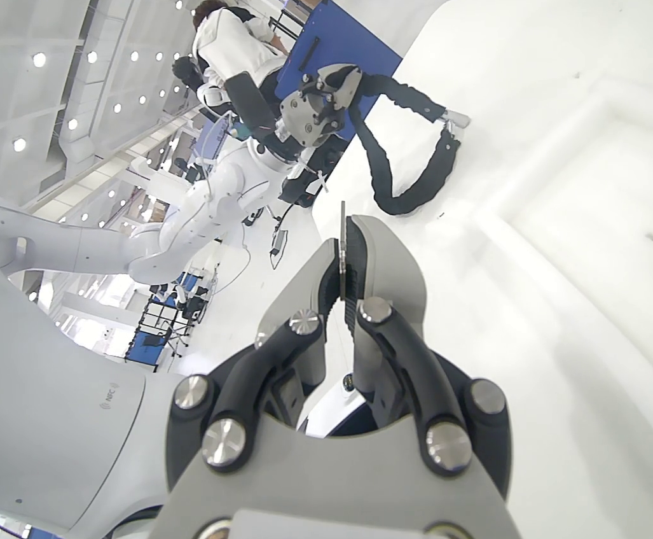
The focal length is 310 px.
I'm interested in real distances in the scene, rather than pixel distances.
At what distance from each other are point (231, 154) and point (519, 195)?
397mm

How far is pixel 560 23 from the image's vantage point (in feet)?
1.05

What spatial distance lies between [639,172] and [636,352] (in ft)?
0.46

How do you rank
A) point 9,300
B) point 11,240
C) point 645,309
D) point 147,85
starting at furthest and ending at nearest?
point 147,85 > point 11,240 > point 9,300 > point 645,309

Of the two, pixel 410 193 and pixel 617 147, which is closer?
pixel 617 147

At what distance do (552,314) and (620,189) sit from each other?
11.3 centimetres

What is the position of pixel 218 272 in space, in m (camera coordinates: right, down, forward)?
(-1.684, 0.048, 5.017)

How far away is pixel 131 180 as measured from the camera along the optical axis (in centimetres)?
574.0

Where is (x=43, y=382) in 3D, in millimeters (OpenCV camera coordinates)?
(-354, 143, 381)

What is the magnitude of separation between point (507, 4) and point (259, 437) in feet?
2.14

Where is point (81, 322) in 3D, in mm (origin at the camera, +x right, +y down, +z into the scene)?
(-3786, 846, 4760)

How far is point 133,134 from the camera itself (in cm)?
597.7

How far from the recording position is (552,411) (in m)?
0.22

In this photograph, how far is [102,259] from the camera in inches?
23.55

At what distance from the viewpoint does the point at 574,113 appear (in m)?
0.26

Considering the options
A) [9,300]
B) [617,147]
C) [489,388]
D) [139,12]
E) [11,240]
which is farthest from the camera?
[139,12]

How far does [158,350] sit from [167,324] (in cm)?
42.1

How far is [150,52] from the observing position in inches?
212.73

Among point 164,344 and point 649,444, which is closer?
point 649,444

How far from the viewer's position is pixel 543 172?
28.1 centimetres

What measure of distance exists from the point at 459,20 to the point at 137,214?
21.549ft

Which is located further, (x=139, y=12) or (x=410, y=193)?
(x=139, y=12)

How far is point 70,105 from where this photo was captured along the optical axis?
449.9 cm
